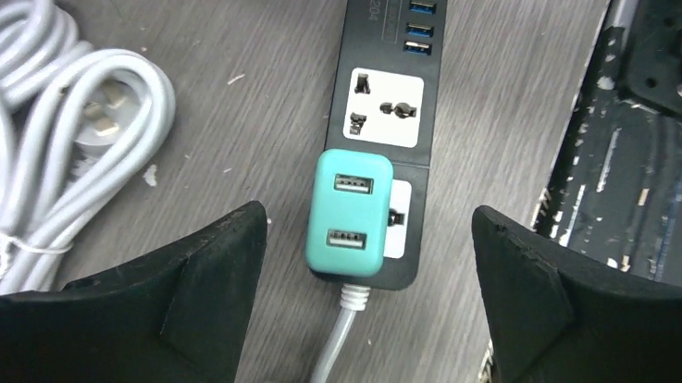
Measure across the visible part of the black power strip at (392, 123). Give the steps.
Actual span ≈ 4.7 cm
Edges: (330, 116), (433, 128)
Span in pixels = √((433 − 330)² + (128 − 116)²) = 104 px
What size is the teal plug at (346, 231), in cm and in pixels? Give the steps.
Actual span ≈ 4.0 cm
Edges: (341, 275), (357, 152)
Span in pixels = √((357 − 341)² + (275 − 152)²) = 124 px
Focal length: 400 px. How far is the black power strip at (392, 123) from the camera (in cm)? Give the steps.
Depth = focal length × actual span / span in pixels = 400 × 4.7 / 104 = 18.1 cm
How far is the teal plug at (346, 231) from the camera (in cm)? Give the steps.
Depth = focal length × actual span / span in pixels = 400 × 4.0 / 124 = 12.9 cm
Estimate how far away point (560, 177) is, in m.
0.219
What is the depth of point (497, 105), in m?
0.221
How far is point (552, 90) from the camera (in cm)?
22.6
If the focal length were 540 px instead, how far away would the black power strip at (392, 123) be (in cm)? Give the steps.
Depth = focal length × actual span / span in pixels = 540 × 4.7 / 104 = 24.4 cm
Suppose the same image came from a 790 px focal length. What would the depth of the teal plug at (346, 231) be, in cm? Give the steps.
Depth = focal length × actual span / span in pixels = 790 × 4.0 / 124 = 25.5 cm
